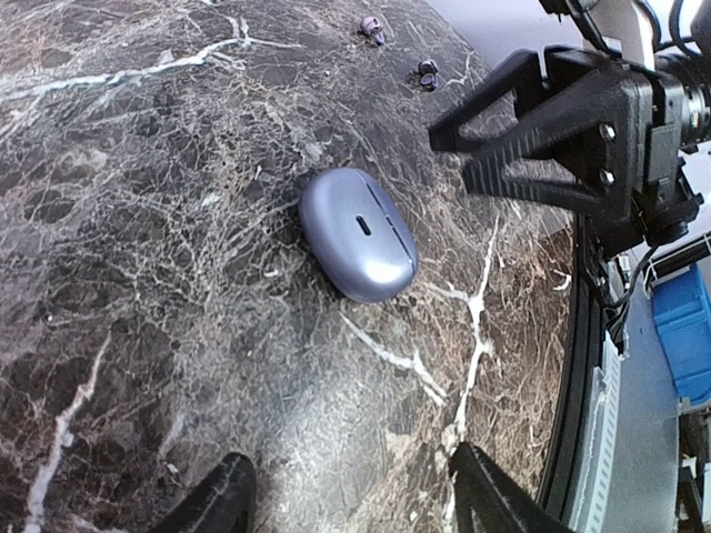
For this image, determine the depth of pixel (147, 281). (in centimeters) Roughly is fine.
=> 12 cm or so.
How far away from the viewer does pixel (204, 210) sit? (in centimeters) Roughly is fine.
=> Roughly 15 cm from the viewpoint.
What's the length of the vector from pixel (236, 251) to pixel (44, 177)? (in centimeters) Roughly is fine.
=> Best guess: 8 cm.
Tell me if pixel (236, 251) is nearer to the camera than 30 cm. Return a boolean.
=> True
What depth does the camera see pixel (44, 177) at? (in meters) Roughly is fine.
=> About 0.11 m from the camera.
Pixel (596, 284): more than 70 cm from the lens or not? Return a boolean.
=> False
